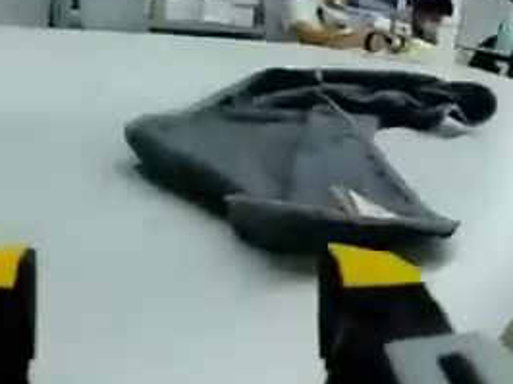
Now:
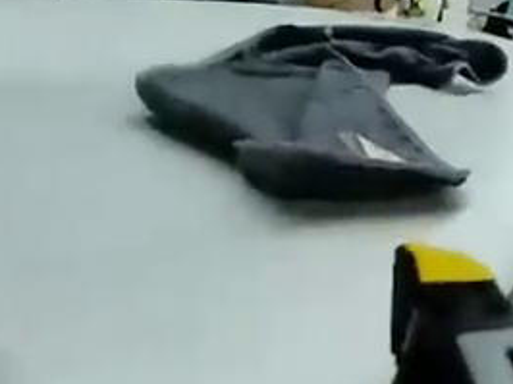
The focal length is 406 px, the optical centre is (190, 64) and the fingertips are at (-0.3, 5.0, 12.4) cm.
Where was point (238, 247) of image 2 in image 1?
[227, 300]
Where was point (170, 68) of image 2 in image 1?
[160, 117]
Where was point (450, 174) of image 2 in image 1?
[441, 227]
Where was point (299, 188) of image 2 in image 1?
[290, 243]
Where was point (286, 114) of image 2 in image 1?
[276, 166]
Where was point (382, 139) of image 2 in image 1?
[373, 194]
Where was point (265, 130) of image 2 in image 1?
[256, 185]
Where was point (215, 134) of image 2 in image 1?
[205, 186]
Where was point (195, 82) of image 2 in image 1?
[185, 131]
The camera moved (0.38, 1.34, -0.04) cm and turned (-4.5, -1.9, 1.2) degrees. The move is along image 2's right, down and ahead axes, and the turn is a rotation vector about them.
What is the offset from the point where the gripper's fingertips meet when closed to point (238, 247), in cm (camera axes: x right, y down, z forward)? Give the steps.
Match in image 1: (227, 300)
Lens distortion: too large to triangulate
Estimated depth: about 19.3 cm
Right of the camera: about 2.4 cm
Down from the camera: about 9.5 cm
Offset = (right, down, depth) - fingertips = (2.4, 9.5, 19.3) - (-0.3, 5.0, 12.4) = (2.7, 4.5, 6.9) cm
Would the fingertips close on that exact spot? no
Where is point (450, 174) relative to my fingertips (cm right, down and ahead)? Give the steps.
Match in image 1: (441, 227)
Lens distortion: too large to triangulate
Estimated depth: about 22.7 cm
Right of the camera: about 17.7 cm
Down from the camera: about 7.5 cm
Offset = (right, down, depth) - fingertips = (17.7, 7.5, 22.7) - (-0.3, 5.0, 12.4) = (18.0, 2.5, 10.3) cm
Would the fingertips close on that exact spot? no
